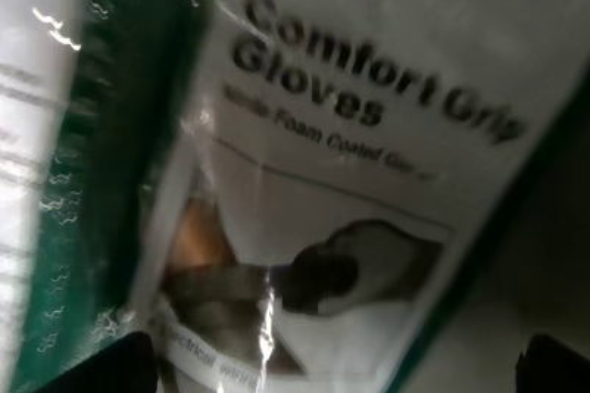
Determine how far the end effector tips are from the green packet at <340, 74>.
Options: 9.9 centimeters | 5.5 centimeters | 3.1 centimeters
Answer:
5.5 centimeters
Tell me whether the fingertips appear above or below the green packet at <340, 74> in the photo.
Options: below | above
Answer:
below
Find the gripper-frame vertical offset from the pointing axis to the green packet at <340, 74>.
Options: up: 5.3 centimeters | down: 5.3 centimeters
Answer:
up: 5.3 centimeters
